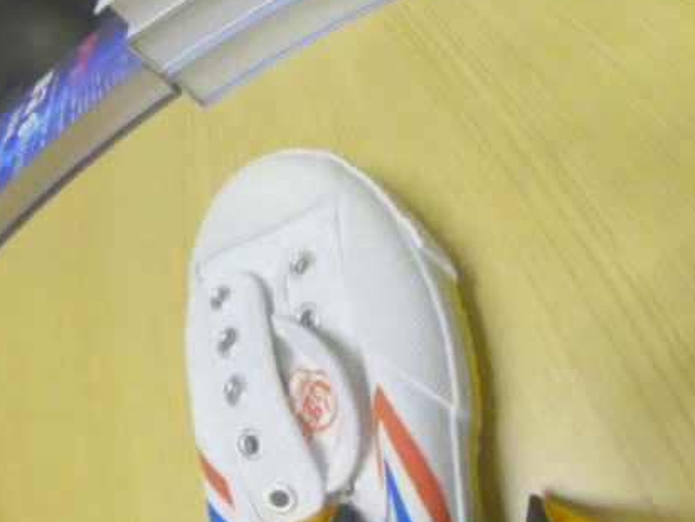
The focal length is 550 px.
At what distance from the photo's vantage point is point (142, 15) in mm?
272

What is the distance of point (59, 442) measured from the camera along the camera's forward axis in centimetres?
24.9

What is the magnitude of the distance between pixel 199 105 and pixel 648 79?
0.816 feet

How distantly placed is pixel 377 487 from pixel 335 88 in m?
0.21

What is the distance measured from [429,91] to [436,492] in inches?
7.20

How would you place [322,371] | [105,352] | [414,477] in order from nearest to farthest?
[414,477], [322,371], [105,352]

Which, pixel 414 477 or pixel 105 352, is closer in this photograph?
pixel 414 477

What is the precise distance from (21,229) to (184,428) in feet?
0.93

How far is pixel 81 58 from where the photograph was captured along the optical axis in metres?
0.41

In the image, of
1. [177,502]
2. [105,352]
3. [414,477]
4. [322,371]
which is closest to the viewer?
[414,477]

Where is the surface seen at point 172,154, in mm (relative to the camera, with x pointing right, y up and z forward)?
(-103, 71, 304)

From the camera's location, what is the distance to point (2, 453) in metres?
0.28

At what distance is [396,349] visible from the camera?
0.14 m

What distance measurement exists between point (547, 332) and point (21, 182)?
37.7 cm

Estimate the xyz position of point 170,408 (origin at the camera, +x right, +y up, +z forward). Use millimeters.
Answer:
(-76, -68, 215)

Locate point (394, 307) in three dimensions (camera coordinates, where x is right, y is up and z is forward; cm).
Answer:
(1.3, -1.4, 14.8)

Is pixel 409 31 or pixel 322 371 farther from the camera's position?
pixel 409 31

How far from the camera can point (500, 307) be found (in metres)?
0.17

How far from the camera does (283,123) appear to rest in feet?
0.87

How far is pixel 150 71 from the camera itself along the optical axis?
11.90 inches

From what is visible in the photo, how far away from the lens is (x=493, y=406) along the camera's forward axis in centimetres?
15.2

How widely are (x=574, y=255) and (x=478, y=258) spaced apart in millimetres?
32

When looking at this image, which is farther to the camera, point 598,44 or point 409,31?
point 409,31
